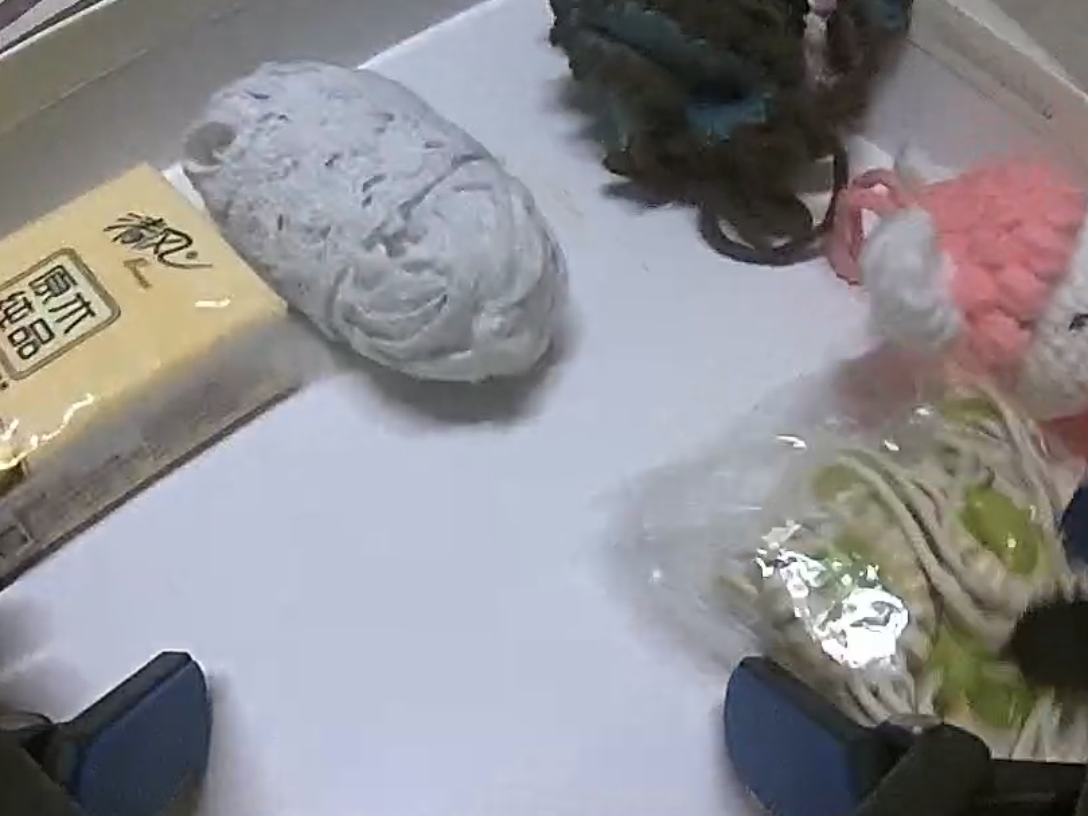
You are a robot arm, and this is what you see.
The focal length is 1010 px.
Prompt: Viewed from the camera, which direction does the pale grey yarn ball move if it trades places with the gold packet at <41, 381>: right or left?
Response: left

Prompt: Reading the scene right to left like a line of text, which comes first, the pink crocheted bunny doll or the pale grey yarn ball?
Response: the pink crocheted bunny doll

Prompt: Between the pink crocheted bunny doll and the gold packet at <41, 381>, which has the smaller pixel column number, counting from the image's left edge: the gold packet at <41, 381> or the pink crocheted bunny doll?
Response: the gold packet

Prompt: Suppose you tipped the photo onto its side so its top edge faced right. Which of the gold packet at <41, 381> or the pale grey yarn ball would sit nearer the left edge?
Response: the gold packet

